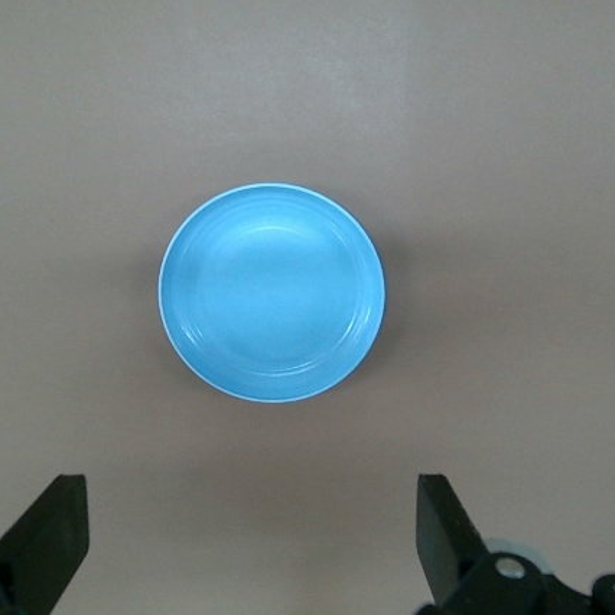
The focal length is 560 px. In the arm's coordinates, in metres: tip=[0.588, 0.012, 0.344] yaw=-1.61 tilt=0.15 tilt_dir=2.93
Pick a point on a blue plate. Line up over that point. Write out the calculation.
Blue plate: pixel (270, 276)
Going straight down, the gripper lands at: (287, 251)
Gap right in the picture ≈ -0.015 m
Gap up in the picture ≈ -0.023 m
Picture right, in the arm's axes = (cos(yaw), sin(yaw)) = (cos(-1.61), sin(-1.61)) = (-0.039, -0.999)
Picture up, in the arm's axes = (-sin(yaw), cos(yaw)) = (0.999, -0.039)
Move = gap right * picture right + gap up * picture up = -0.015 * (-0.039, -0.999) + (-0.023) * (0.999, -0.039) = (-0.022, 0.016) m
Goal = tip + move = (0.588, 0.012) + (-0.022, 0.016) = (0.566, 0.028) m
Length of the move = sqrt((-0.022)^2 + 0.016^2) = 0.027 m
Already lined up (within 0.02 m)? 0.027 >= 0.02, so no
